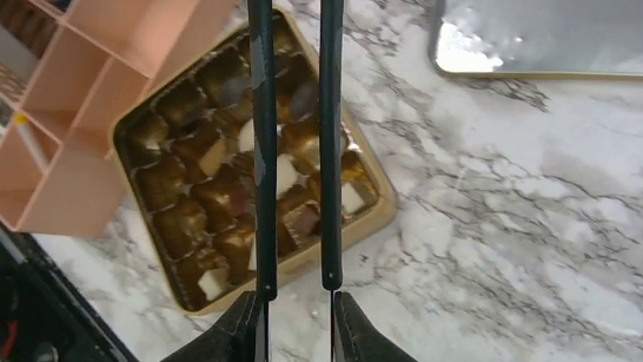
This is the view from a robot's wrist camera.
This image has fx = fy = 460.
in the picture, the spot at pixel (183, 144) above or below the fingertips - Above
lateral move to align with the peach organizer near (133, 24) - Left by 16cm
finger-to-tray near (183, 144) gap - 26cm
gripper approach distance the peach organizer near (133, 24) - 34cm
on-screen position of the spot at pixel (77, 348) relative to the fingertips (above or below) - Below
